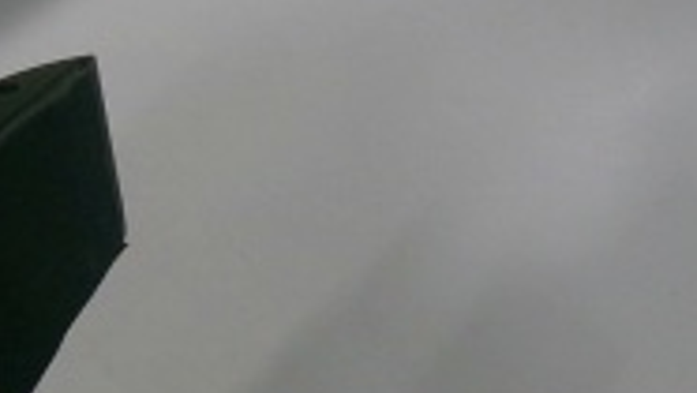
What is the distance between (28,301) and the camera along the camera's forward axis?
0.273 ft

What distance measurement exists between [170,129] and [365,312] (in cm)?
5.4

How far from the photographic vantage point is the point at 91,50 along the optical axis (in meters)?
0.17

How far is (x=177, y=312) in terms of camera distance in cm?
14.6

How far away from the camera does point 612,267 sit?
13.5cm

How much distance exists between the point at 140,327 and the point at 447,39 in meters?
0.08

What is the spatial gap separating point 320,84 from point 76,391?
0.226 ft

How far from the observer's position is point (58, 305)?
8.8cm

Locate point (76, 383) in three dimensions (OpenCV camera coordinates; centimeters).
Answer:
(-4.5, 3.1, 14.4)

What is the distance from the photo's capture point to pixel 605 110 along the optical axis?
147 millimetres

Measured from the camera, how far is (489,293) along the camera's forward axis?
13.7cm

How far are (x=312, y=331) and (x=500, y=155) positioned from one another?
0.04 metres

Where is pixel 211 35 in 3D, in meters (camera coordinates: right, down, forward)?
(-0.028, -0.034, 0.170)

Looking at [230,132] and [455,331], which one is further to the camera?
[230,132]

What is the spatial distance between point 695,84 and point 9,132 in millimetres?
118

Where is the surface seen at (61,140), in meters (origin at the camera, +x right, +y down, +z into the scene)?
(-0.030, -0.006, 0.088)

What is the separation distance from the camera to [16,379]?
0.268 feet

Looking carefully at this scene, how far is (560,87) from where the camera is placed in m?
0.15

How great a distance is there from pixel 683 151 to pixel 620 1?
3.5 centimetres
